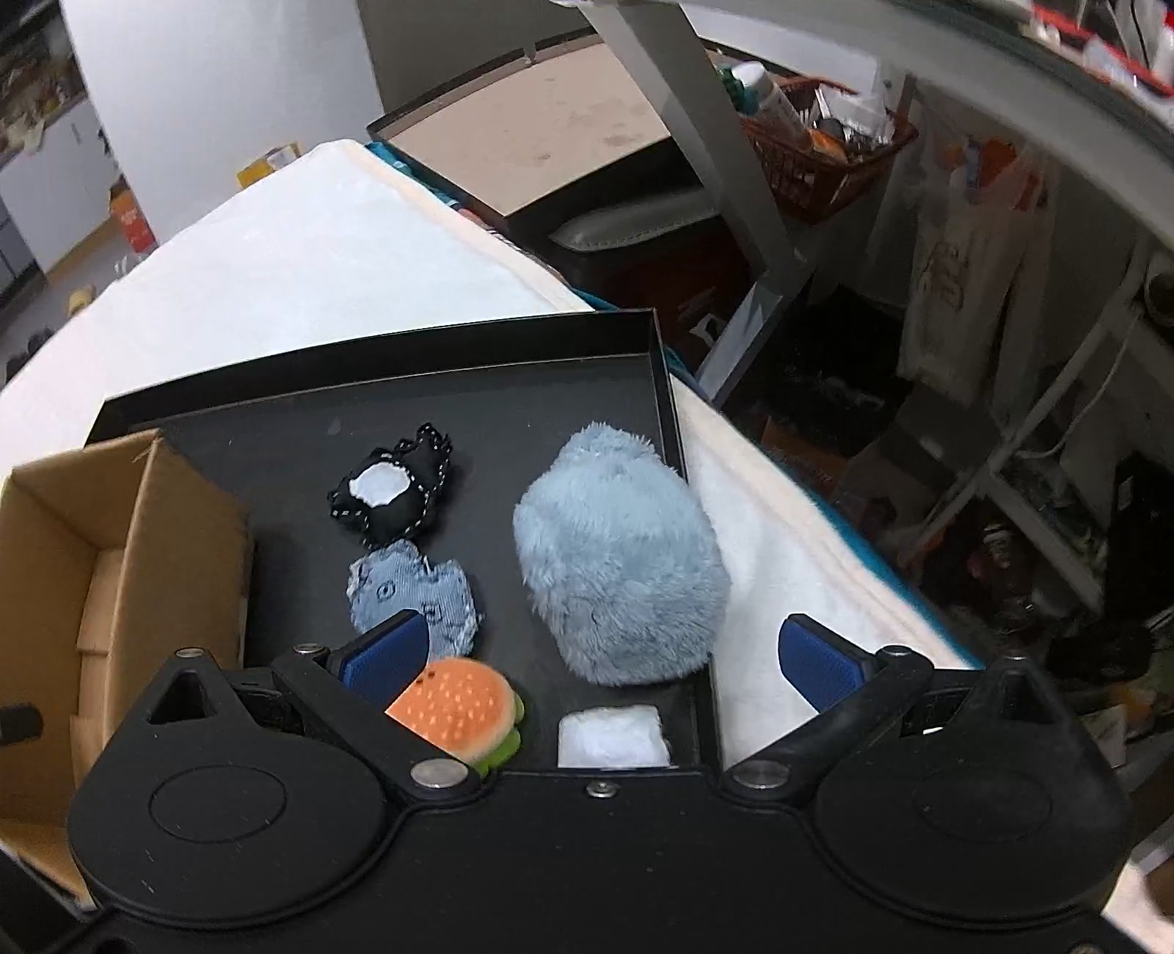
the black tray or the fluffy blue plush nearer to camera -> The fluffy blue plush, I think.
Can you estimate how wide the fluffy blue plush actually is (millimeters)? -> About 65 mm.
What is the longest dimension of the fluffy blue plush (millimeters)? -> It's about 94 mm long.
